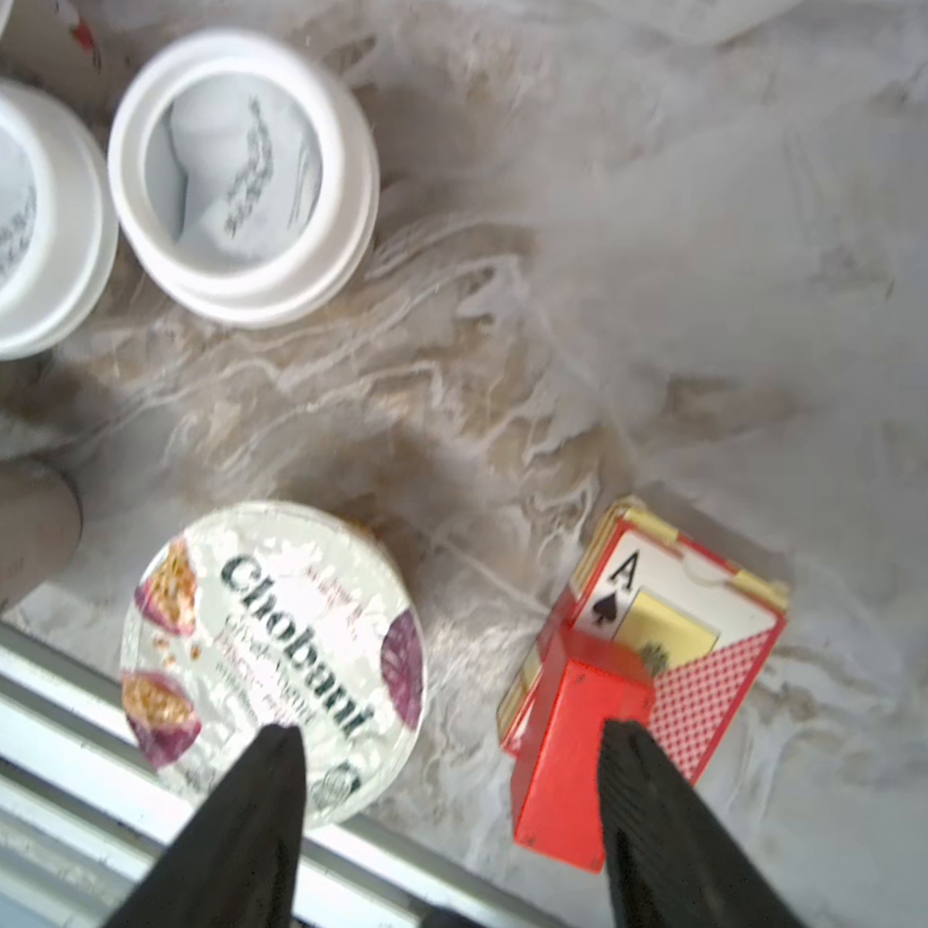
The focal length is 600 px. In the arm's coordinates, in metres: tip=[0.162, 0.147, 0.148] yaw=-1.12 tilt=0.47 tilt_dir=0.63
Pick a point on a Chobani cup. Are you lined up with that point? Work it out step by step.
Chobani cup: at (273, 627)
Where the gripper would land: (490, 552)
Offset right in the picture ~ -0.065 m
Offset up in the picture ~ -0.012 m
Picture right, in the arm's axes = (cos(yaw), sin(yaw)) = (cos(-1.12), sin(-1.12)) = (0.436, -0.900)
Picture up, in the arm's axes = (-sin(yaw), cos(yaw)) = (0.900, 0.436)
Move = offset right * picture right + offset up * picture up = -0.065 * (0.436, -0.900) + (-0.012) * (0.900, 0.436) = (-0.039, 0.053) m
Target = tip + move = (0.162, 0.147) + (-0.039, 0.053) = (0.123, 0.200) m
Distance to move = sqrt((-0.039)**2 + 0.053**2) = 0.066 m
Lined up (within 0.02 m)? 0.066 >= 0.02, so no
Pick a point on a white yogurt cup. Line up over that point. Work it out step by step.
White yogurt cup: at (243, 156)
Where the gripper would land: (490, 552)
Offset right in the picture ~ -0.070 m
Offset up in the picture ~ 0.119 m
Picture right, in the arm's axes = (cos(yaw), sin(yaw)) = (cos(-1.12), sin(-1.12)) = (0.436, -0.900)
Picture up, in the arm's axes = (-sin(yaw), cos(yaw)) = (0.900, 0.436)
Move = offset right * picture right + offset up * picture up = -0.070 * (0.436, -0.900) + 0.119 * (0.900, 0.436) = (0.077, 0.115) m
Target = tip + move = (0.162, 0.147) + (0.077, 0.115) = (0.239, 0.262) m
Distance to move = sqrt(0.077**2 + 0.115**2) = 0.138 m
Lined up before the move (within 0.02 m)? 0.138 >= 0.02, so no
